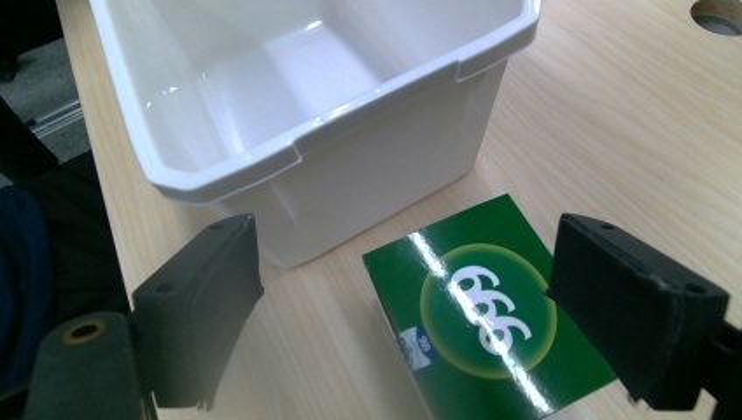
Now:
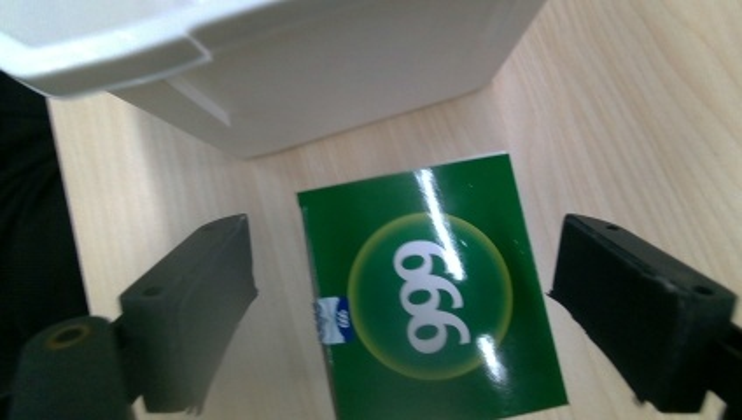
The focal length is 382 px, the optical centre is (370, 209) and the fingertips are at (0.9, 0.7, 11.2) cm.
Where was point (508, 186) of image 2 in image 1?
[518, 215]
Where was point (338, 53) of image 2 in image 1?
[374, 151]
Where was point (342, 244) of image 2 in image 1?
[407, 283]
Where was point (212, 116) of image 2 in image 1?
[288, 214]
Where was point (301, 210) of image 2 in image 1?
[367, 270]
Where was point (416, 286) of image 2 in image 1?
[475, 301]
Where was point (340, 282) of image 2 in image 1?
[414, 314]
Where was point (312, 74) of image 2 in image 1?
[356, 171]
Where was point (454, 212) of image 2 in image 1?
[485, 241]
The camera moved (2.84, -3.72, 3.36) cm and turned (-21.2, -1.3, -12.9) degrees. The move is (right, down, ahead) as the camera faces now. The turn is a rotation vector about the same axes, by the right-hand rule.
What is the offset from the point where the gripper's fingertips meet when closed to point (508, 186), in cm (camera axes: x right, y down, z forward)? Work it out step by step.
Match in image 1: (518, 215)
Lens distortion: small
With the camera's turn undone = (518, 215) rotated by (21.2, 1.3, 12.9) degrees = (547, 106)
Disparity in y = 106 - 186 = -80 px
Pixels from centre = 106 - 209 = -103 px
Depth = (focal length · move down - pixels from centre · move ahead) / disparity = (382 · (-3.72) - (-103) · 3.36) / (-80) = (-1421.04 - (-346.08)) / (-80) = -1074.96 / (-80) = 13.4 cm
Right of the camera = (x - centre x) · depth / focal length = (508 - 370) · 13.4 / 382 = 4.8 cm
Down from the camera = (y - centre y) · depth / focal length = (186 - 209) · 13.4 / 382 = -0.8 cm
Offset = (right, down, depth) - fingertips = (4.8, -0.8, 13.4) - (0.9, 0.7, 11.2) = (3.9, -1.5, 2.2) cm
Between the fingers? no
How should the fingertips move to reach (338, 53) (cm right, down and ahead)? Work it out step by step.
Match in image 1: (374, 151)
Lens distortion: small
With the camera's turn undone = (374, 151) rotated by (21.2, 1.3, 12.9) degrees = (416, -5)
Disparity in x = 416 - 338 = 78 px
Pixels from centre = 416 - 370 = 46 px
Depth = (focal length · move right - pixels from centre · move ahead) / disparity = (382 · 2.84 - 46 · 3.36) / 78 = (1084.88 - 154.56) / 78 = 930.32 / 78 = 11.9 cm
Right of the camera = (x - centre x) · depth / focal length = (338 - 370) · 11.9 / 382 = -1.0 cm
Down from the camera = (y - centre y) · depth / focal length = (53 - 209) · 11.9 / 382 = -4.9 cm
Offset = (right, down, depth) - fingertips = (-1.0, -4.9, 11.9) - (0.9, 0.7, 11.2) = (-1.9, -5.6, 0.7) cm
Between the fingers? no
